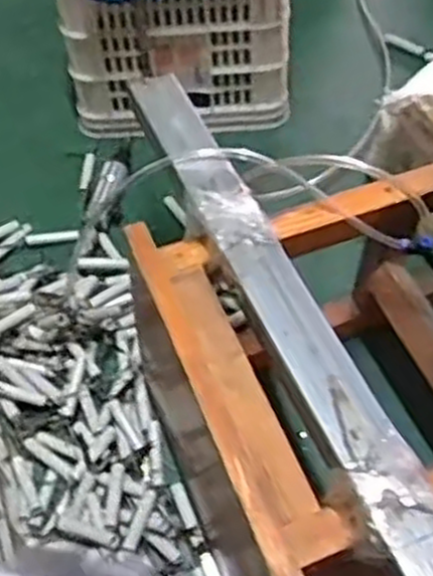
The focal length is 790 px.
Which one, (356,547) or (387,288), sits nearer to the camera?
(356,547)

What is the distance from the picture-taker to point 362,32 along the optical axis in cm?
142.5

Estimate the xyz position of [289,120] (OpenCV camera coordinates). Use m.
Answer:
(0.122, -0.280, 1.329)

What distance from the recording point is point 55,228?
120.1cm

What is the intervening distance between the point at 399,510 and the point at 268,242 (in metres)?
0.288

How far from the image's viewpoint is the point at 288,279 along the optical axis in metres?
0.739

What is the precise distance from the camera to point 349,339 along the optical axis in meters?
1.063

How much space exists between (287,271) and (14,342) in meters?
0.451

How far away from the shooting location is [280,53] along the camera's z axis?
123.9cm

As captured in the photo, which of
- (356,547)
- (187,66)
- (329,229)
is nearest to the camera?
(356,547)

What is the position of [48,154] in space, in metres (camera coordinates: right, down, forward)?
(-0.272, -0.217, 1.288)

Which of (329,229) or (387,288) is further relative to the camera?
(387,288)

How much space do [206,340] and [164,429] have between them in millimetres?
262

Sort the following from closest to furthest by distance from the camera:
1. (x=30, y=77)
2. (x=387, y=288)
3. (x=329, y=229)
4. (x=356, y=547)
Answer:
(x=356, y=547) < (x=329, y=229) < (x=387, y=288) < (x=30, y=77)

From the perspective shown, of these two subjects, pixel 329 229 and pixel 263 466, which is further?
pixel 329 229

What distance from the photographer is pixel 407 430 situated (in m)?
1.021

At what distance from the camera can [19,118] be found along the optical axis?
133.8 centimetres

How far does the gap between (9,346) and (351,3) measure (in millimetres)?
902

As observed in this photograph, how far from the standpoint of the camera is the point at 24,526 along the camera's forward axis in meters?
0.897

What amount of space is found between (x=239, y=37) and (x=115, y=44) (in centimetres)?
18.6

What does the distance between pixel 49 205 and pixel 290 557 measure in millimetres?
791

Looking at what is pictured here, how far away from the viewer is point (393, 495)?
1.967 ft

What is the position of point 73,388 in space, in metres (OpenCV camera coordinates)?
(-0.182, 0.128, 0.996)
